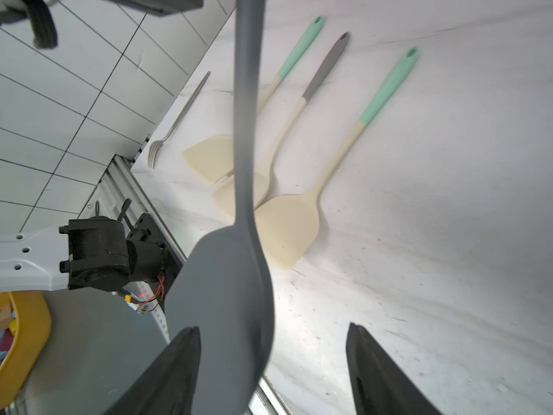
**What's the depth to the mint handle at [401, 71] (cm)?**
Approximately 30.1 centimetres.

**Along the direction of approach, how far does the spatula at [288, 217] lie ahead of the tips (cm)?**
Approximately 21.3 centimetres.

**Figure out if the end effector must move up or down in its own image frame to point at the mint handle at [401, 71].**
Up.

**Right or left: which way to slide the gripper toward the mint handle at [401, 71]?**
Right.

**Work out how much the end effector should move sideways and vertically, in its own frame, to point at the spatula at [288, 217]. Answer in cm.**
Right: 2.1 centimetres and down: 6.3 centimetres.

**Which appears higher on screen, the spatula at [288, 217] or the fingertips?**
The spatula at [288, 217].

